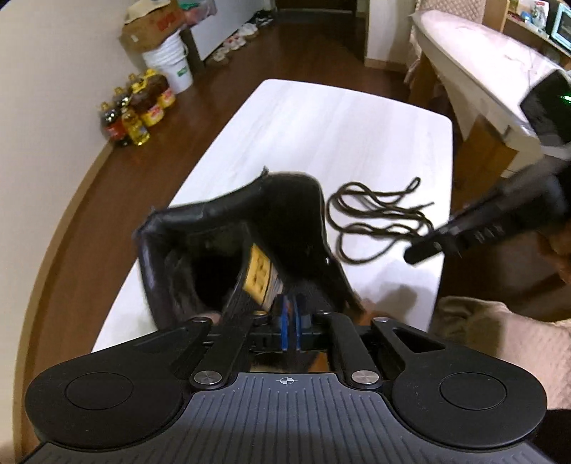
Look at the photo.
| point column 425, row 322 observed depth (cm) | 24.7 |
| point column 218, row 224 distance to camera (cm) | 17.1 |
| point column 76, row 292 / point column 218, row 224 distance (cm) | 131.7 |
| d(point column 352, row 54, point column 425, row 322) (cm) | 201.2 |
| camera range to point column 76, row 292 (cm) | 98.6 |
